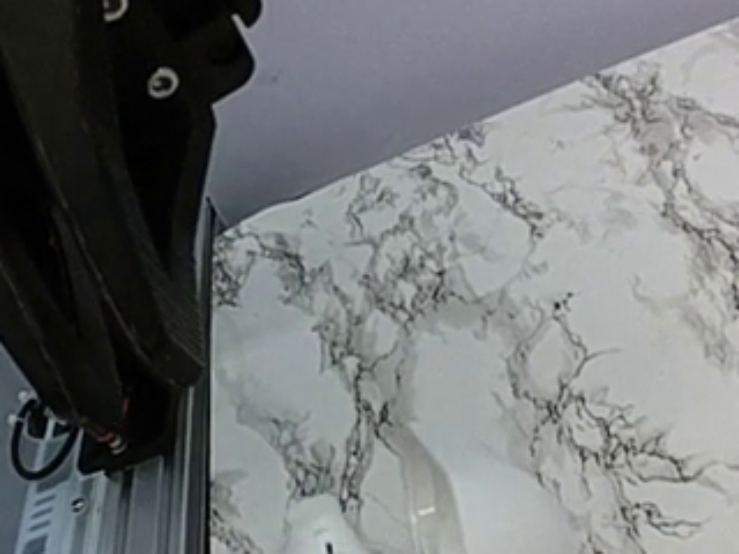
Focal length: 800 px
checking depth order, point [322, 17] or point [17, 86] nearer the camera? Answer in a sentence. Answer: Point [17, 86] is nearer.
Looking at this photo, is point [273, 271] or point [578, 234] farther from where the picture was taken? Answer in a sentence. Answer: That would be point [273, 271].
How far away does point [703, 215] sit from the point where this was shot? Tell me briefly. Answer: About 44.4 cm from the camera.
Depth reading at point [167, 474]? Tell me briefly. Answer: Roughly 45.0 cm.
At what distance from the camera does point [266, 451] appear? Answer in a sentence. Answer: It's 43.2 cm away.
